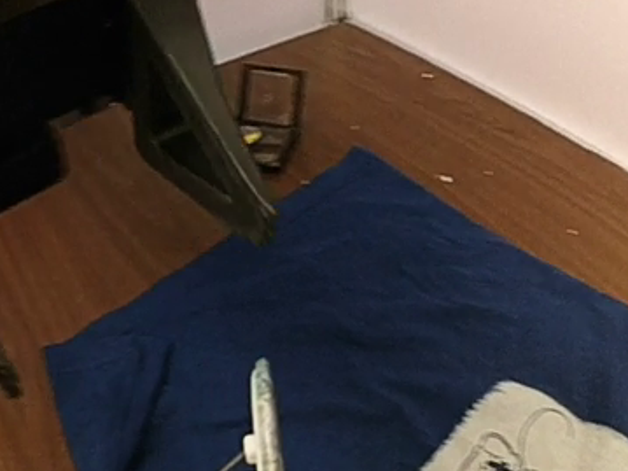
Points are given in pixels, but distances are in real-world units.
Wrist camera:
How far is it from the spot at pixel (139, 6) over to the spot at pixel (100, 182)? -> About 48.0 centimeters
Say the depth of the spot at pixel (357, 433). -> About 38.8 centimeters
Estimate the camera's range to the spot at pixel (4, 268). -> About 50.2 centimeters
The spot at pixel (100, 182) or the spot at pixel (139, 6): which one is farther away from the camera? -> The spot at pixel (100, 182)
